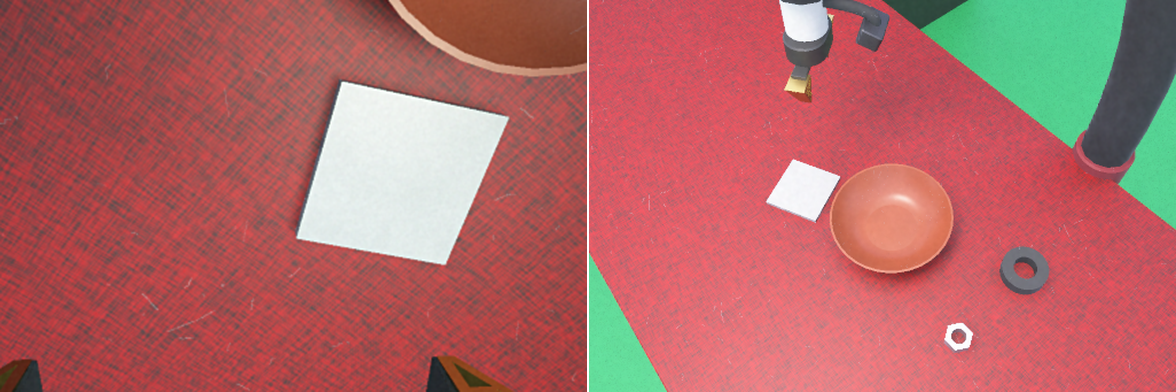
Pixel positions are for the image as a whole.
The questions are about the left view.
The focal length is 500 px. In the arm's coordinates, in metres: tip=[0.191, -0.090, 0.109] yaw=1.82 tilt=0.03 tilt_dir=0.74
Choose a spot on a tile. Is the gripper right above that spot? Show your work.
Tile: at (396, 172)
Where the gripper would land: (228, 146)
Offset right in the image ≈ 0.084 m
Offset up in the image ≈ -0.013 m
Image right, in the arm's axes = (cos(yaw), sin(yaw)) = (cos(1.82), sin(1.82)) = (-0.247, 0.969)
Image up, in the arm's axes = (-sin(yaw), cos(yaw)) = (-0.969, -0.247)
Move = offset right · image right + offset up · image up = 0.084 · (-0.247, 0.969) + (-0.013) · (-0.969, -0.247) = (-0.008, 0.085) m
New position = tip + move = (0.191, -0.090) + (-0.008, 0.085) = (0.183, -0.005) m
Distance to move = √((-0.008)² + 0.085²) = 0.085 m
Lined up (within 0.02 m)? 0.085 ≥ 0.02, so no
